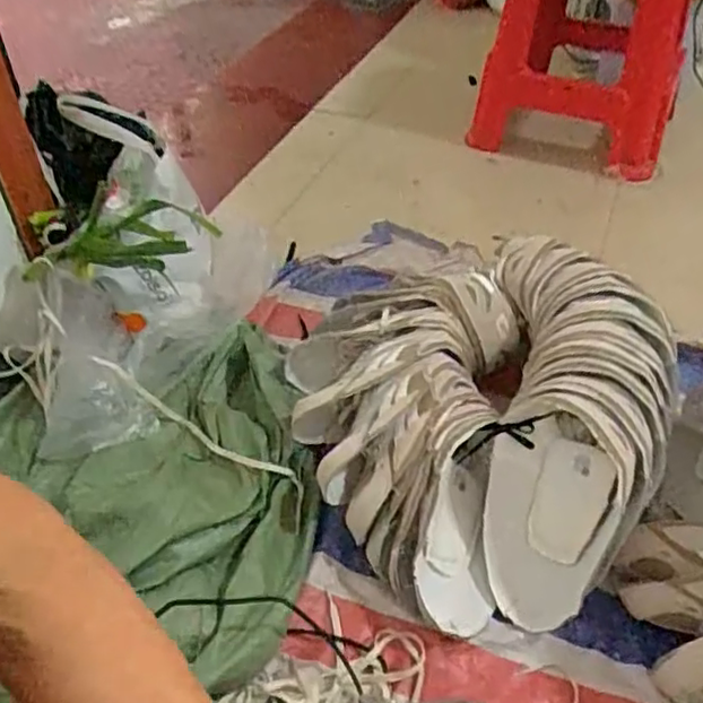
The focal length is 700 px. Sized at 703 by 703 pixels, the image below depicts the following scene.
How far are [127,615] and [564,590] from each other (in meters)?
0.56

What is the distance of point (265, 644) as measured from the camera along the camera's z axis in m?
0.72

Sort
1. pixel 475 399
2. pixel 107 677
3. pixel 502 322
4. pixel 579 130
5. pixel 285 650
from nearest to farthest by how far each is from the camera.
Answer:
pixel 107 677
pixel 285 650
pixel 475 399
pixel 502 322
pixel 579 130

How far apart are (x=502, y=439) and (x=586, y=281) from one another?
0.824ft

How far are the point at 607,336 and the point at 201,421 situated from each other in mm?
513

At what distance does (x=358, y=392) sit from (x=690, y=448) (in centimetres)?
41.2

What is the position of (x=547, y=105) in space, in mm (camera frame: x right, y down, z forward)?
(411, -516, 1468)

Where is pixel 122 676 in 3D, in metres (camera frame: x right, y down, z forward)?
(-0.095, 0.135, 0.290)

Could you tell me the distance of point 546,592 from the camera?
74.6 cm

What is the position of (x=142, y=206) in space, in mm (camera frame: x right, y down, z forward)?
(-257, -179, 861)

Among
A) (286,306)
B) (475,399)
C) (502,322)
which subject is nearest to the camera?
(475,399)

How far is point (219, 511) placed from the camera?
0.80 meters

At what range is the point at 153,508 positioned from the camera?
0.78m

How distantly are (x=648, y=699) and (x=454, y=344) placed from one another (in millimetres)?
442

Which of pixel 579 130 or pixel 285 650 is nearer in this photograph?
pixel 285 650

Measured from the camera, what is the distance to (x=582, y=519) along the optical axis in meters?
0.75

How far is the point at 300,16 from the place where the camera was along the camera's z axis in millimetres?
2232

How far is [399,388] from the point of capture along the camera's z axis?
847mm

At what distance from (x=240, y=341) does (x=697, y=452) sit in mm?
600

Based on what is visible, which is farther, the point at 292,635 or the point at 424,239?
the point at 424,239

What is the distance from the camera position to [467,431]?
31.00 inches

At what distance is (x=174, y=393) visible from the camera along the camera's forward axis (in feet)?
3.09

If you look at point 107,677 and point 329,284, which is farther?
point 329,284
